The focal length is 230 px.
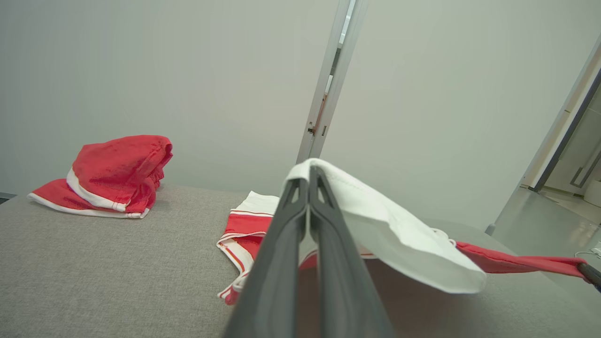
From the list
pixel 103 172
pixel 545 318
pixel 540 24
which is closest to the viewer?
pixel 103 172

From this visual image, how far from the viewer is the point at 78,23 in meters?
0.546

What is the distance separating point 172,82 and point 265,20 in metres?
0.313

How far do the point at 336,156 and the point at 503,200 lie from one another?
871 mm

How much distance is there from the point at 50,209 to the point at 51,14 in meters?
0.551

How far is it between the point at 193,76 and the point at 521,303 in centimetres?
88.8

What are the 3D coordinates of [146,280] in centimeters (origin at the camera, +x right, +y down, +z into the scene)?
(-17.3, 13.5, 25.1)

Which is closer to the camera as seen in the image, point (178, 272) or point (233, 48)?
point (178, 272)

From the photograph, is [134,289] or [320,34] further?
[320,34]

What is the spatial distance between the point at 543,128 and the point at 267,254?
1.362 meters

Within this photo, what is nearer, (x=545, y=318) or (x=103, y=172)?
(x=103, y=172)

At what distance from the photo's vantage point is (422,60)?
2.418 feet

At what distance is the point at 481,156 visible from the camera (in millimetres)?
921

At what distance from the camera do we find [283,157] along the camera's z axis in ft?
2.561

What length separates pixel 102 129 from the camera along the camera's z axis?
651mm

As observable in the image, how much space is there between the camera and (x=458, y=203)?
3.267ft

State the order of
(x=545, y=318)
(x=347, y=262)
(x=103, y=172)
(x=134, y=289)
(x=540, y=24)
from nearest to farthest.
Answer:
1. (x=347, y=262)
2. (x=134, y=289)
3. (x=103, y=172)
4. (x=545, y=318)
5. (x=540, y=24)

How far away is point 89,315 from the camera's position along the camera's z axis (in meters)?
0.205

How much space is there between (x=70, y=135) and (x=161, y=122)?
26.4 centimetres

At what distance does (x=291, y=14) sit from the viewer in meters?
0.628

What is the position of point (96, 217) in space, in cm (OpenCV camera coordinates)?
(-29.3, 8.1, 31.9)

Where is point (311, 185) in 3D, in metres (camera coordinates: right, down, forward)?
(0.005, 0.009, 0.090)

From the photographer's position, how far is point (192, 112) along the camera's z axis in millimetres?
677
